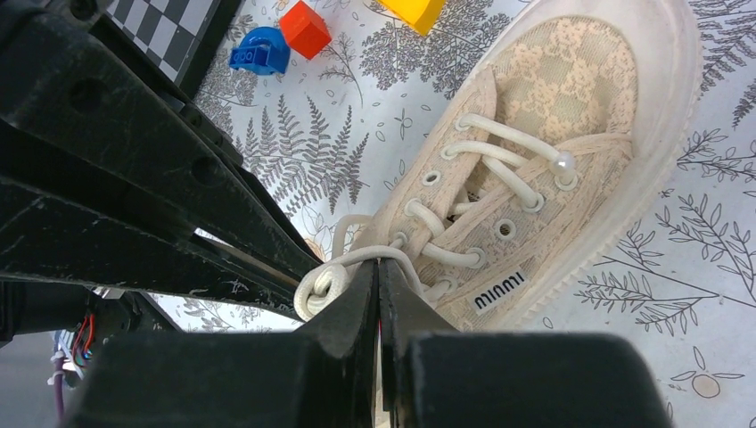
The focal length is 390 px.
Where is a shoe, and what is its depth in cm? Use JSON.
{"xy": [537, 176], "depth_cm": 15.2}
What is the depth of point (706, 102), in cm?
17.3
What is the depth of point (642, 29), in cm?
14.4
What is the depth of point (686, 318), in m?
0.17
